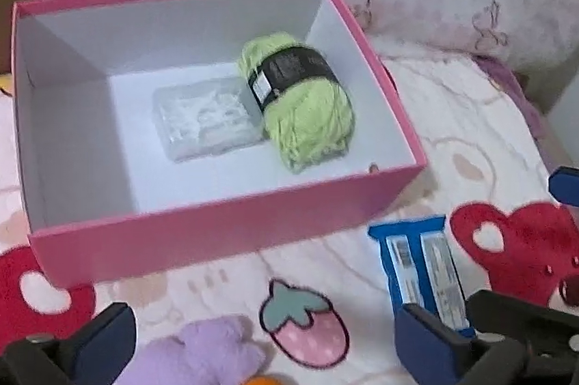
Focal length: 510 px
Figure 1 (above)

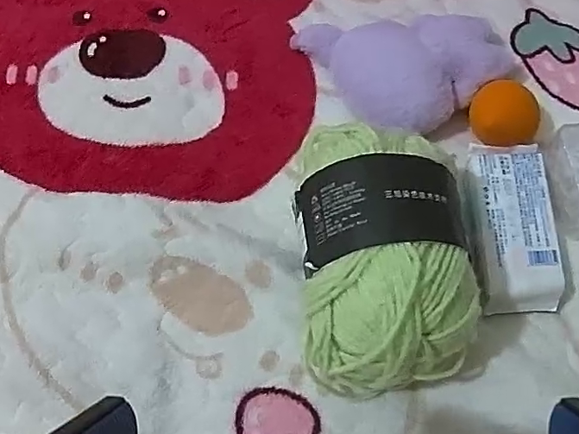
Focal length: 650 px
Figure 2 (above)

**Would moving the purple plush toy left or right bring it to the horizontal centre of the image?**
left

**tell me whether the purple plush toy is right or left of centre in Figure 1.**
left

